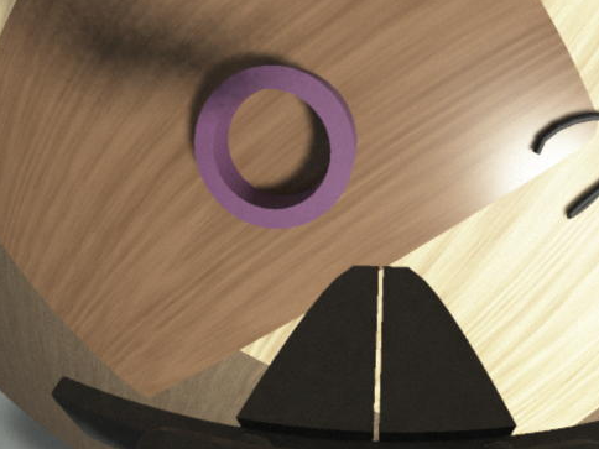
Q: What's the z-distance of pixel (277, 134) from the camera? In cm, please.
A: 23 cm
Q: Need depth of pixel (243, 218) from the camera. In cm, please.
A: 23 cm
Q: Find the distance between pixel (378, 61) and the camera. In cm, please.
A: 19 cm
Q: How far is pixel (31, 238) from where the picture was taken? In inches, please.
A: 13 in
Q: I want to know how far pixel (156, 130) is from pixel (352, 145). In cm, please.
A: 15 cm
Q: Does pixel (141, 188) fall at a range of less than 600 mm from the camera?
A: Yes
